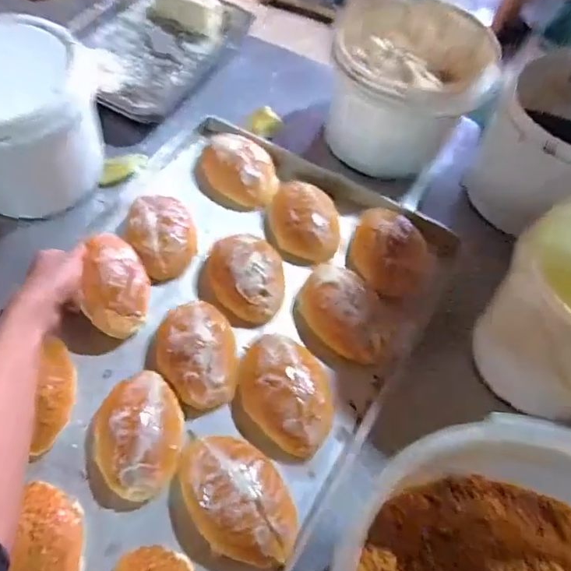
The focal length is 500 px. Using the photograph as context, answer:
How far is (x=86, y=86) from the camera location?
2.108 feet

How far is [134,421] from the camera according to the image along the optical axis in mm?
508

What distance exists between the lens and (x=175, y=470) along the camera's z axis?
0.517 m

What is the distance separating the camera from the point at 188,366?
53.4 centimetres

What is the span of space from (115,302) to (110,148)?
336mm

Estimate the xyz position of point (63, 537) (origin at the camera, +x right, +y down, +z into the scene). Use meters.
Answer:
(-0.208, 0.236, 0.443)

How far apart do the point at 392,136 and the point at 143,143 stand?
1.296 ft

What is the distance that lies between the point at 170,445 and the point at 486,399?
388 millimetres

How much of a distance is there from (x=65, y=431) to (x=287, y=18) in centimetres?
248.5

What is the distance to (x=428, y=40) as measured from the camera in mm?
800

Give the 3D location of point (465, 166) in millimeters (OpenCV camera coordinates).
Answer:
(278, -185, 804)

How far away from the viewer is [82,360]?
574 mm

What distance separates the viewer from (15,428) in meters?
0.370

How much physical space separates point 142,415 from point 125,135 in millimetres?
485

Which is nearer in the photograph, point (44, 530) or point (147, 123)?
point (44, 530)

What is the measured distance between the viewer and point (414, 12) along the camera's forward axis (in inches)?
31.06

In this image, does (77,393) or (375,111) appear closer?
(77,393)

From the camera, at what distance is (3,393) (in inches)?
14.80

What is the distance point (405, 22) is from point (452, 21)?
7.0 cm

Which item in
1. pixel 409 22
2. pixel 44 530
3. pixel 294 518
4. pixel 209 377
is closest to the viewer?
pixel 44 530

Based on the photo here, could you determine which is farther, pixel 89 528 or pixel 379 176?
pixel 379 176

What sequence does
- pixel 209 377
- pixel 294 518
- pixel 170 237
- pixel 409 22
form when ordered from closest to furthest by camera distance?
1. pixel 294 518
2. pixel 209 377
3. pixel 170 237
4. pixel 409 22

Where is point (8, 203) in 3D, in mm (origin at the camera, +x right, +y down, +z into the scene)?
(-385, -114, 664)
